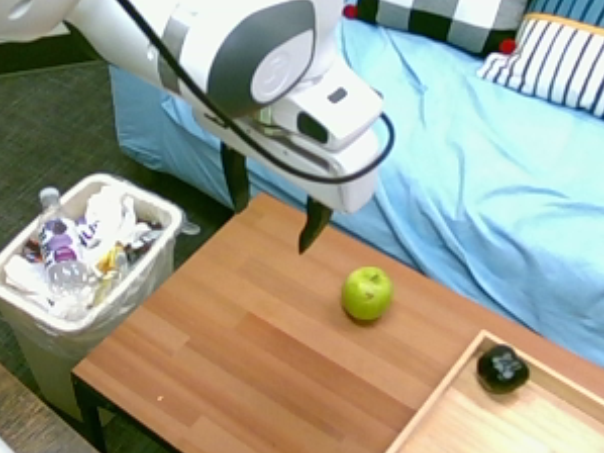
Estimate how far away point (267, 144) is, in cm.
75.7
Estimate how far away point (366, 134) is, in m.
0.691
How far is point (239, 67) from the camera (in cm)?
56.4
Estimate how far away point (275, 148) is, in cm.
75.1
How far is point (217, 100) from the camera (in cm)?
58.6
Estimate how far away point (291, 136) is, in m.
0.729
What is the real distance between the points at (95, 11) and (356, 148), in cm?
24.8
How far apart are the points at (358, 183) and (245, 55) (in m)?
0.198
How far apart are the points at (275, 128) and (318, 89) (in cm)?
7.5
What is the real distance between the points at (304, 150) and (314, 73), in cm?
8.1
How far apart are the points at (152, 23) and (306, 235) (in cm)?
30.3
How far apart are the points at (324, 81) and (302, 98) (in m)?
0.028
